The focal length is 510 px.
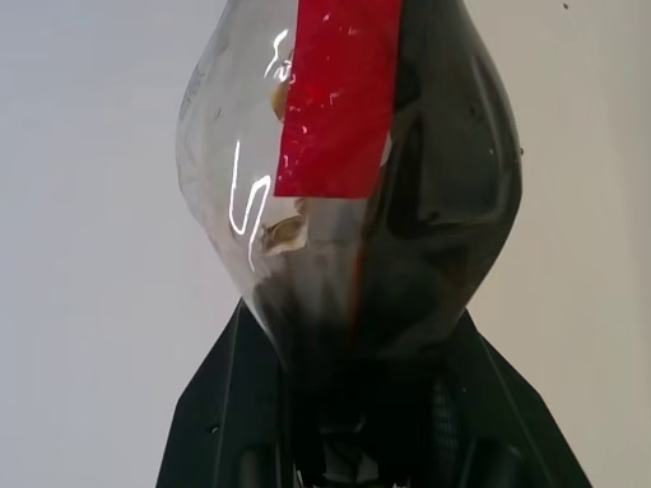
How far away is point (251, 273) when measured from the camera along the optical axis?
0.064 m

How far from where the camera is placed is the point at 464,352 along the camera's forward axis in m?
0.071

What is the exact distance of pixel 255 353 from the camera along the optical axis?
0.069m

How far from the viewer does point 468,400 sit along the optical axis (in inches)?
2.57

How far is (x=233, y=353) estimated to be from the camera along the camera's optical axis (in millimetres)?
69

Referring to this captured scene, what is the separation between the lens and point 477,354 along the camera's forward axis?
71mm

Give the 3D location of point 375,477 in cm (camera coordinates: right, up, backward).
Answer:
(0.7, -3.4, -7.4)

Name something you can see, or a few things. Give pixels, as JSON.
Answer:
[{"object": "bottle", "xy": [447, 215]}]

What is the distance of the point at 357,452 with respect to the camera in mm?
72

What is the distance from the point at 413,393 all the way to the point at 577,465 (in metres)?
0.022

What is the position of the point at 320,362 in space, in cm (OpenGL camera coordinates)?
(-0.1, -1.5, -6.5)

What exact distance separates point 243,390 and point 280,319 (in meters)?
0.010

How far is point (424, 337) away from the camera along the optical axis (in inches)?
2.66

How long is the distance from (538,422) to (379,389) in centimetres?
2.1
